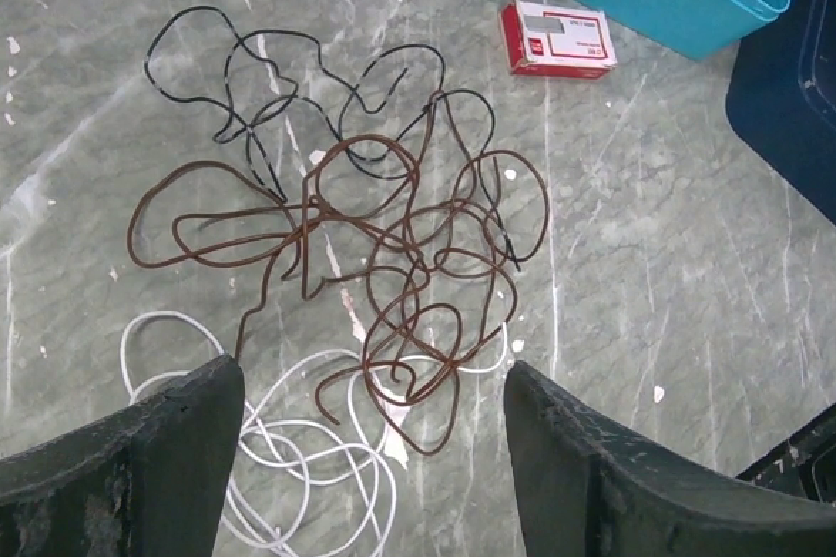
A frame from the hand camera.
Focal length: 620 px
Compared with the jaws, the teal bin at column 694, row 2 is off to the right.
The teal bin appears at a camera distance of 376 mm.
